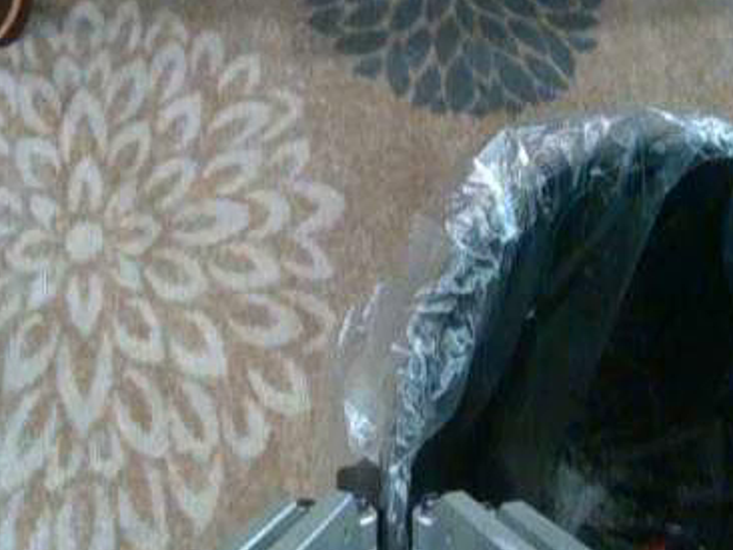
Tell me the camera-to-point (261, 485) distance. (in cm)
48.7
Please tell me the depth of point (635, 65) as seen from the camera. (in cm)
71.8
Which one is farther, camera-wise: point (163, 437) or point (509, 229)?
point (163, 437)
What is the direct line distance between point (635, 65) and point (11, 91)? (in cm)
64.1
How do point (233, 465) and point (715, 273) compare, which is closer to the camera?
point (715, 273)
